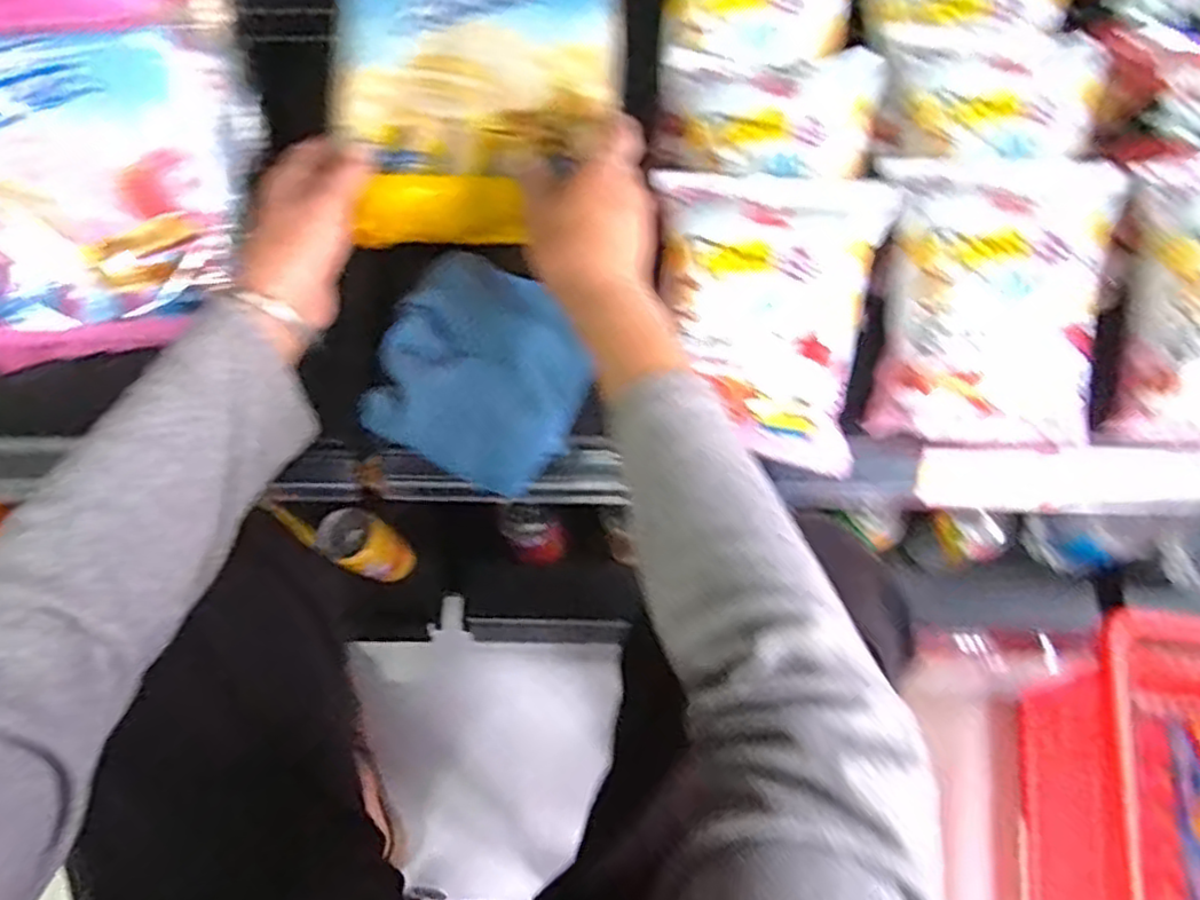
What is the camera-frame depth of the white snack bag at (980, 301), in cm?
46.9
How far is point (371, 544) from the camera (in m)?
0.71
